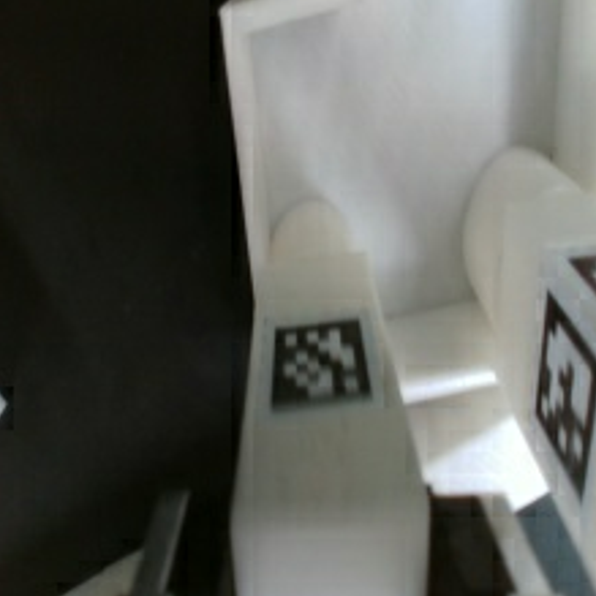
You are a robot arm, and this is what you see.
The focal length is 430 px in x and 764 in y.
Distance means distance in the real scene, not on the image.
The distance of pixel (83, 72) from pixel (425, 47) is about 11 centimetres.
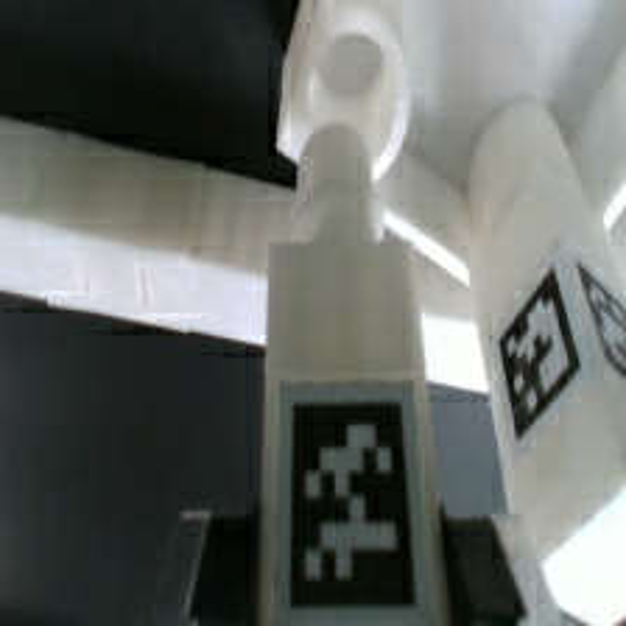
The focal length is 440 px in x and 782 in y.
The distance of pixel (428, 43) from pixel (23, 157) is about 14 centimetres.
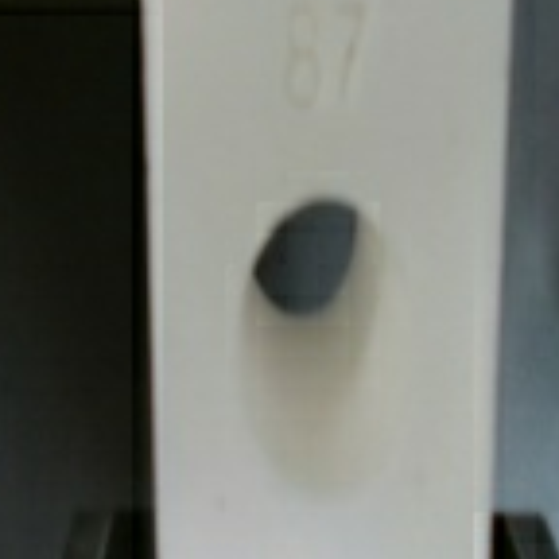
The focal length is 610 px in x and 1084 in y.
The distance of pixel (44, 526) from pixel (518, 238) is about 9 centimetres.
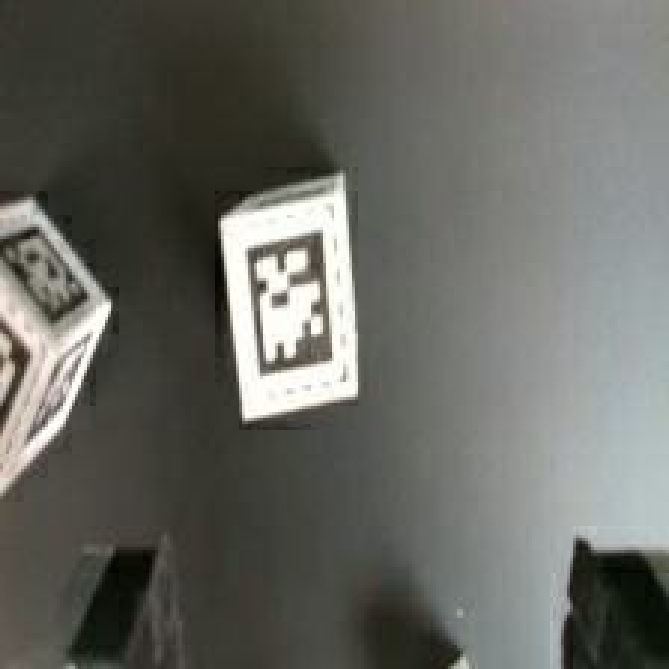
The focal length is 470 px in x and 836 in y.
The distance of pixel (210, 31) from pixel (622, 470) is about 15 centimetres.
